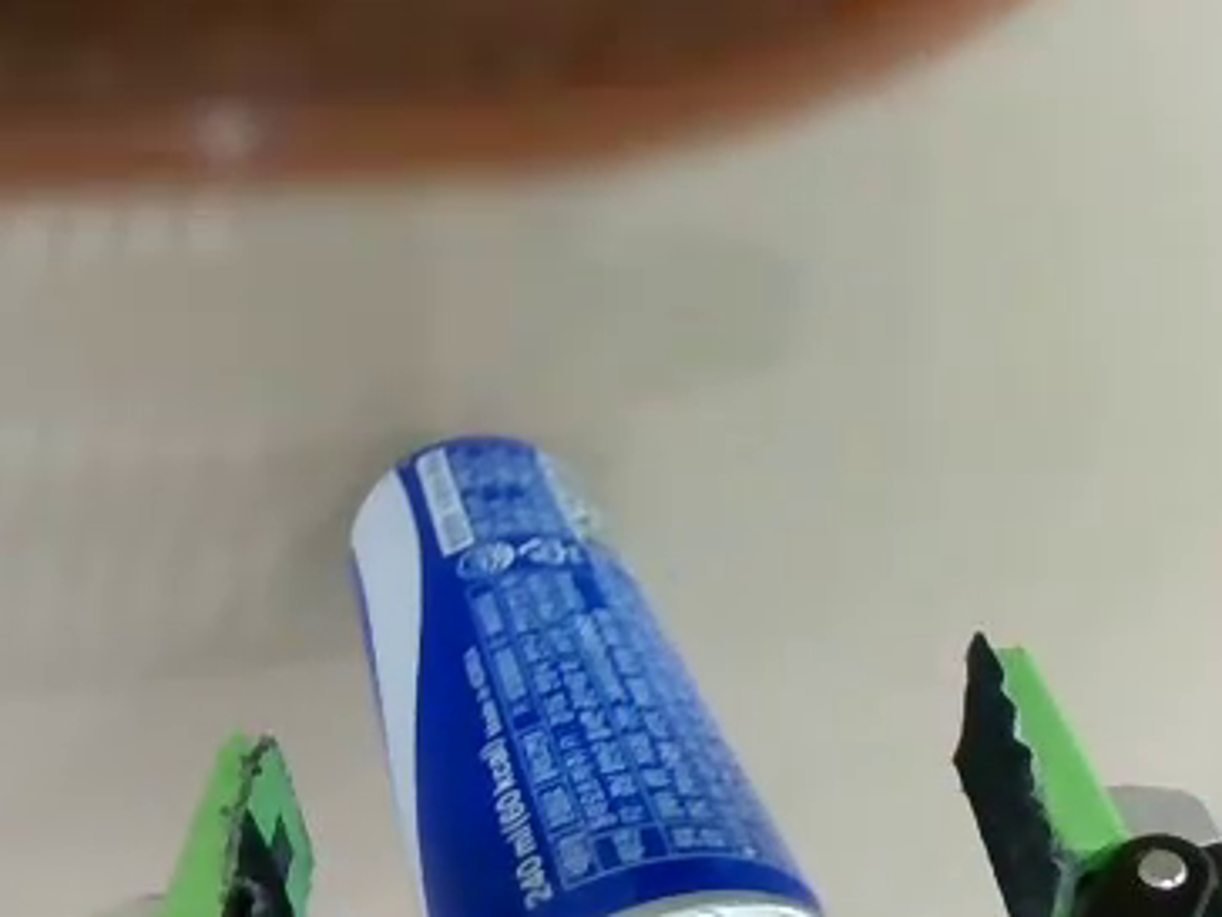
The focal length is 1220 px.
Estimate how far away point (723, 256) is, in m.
0.25
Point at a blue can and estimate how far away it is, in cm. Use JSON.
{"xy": [582, 787], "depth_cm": 14.8}
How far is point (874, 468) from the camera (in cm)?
27.8
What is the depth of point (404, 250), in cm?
23.1
